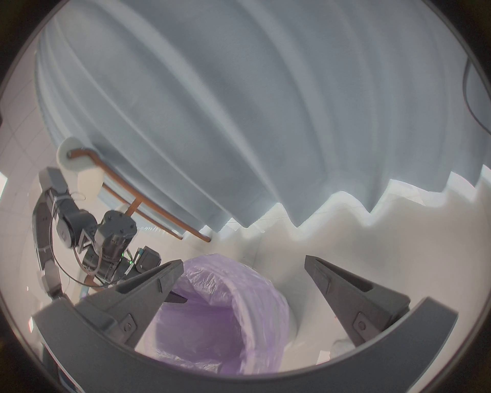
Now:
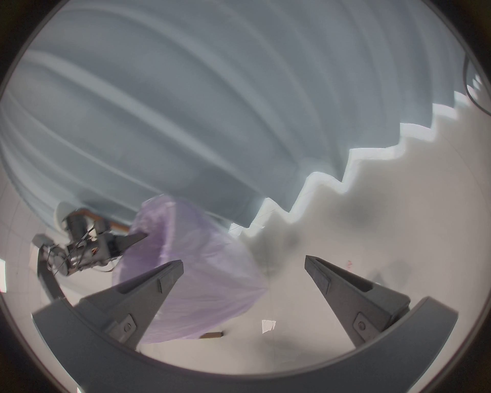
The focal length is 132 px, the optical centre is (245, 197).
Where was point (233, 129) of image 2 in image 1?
[262, 104]
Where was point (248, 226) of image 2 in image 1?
[247, 225]
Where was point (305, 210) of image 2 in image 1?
[316, 231]
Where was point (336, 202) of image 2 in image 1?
[354, 234]
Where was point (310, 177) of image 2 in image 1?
[335, 195]
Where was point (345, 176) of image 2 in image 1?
[376, 208]
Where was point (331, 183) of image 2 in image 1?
[356, 211]
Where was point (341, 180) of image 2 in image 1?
[369, 211]
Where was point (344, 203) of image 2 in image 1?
[363, 239]
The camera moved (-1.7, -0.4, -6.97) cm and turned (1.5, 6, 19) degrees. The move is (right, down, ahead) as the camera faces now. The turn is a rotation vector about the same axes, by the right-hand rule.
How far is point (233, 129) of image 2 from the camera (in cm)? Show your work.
Match in image 1: (262, 104)
Lens distortion: too large to triangulate
Depth by eye ≈ 27.7 cm
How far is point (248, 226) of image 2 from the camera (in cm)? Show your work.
Match in image 1: (247, 225)
Lens distortion: small
Without the rotation = (247, 225) rotated by (-1.5, -6, -19) degrees = (243, 229)
Shift in x = 243 - 248 = -5 px, too small to triangulate
Depth by eye ≈ 58.9 cm
